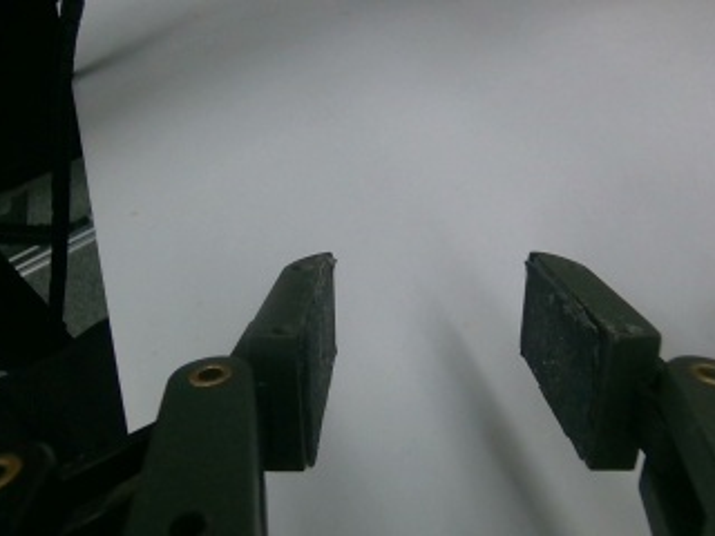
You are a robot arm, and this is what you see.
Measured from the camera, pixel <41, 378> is 0.259 metres away.
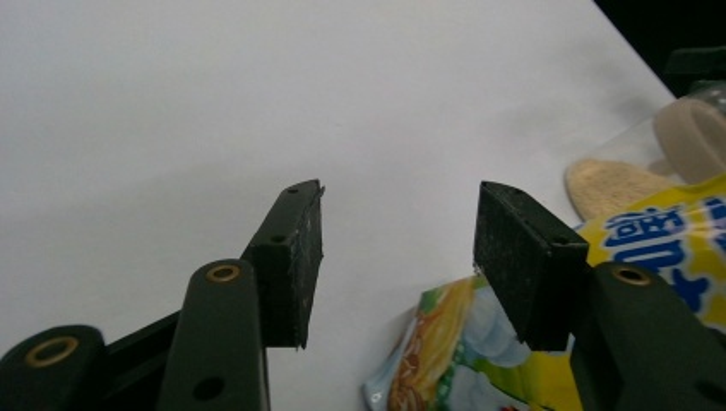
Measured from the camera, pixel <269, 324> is 0.078 metres away.
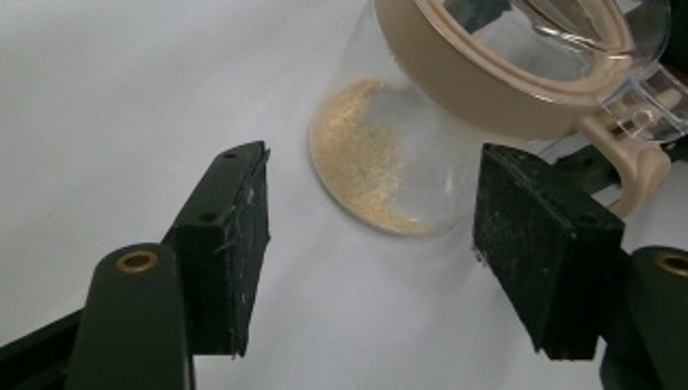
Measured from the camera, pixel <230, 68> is 0.203 metres away.
